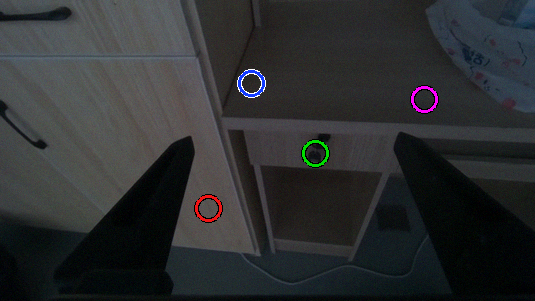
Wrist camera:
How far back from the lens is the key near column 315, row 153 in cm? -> 48.0cm
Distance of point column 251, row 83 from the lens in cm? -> 49.6cm
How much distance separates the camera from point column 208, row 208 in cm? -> 67.2cm
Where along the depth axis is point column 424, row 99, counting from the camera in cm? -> 44.8cm
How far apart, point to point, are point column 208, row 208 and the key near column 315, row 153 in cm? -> 32.4cm
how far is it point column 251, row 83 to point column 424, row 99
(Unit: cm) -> 29.3cm
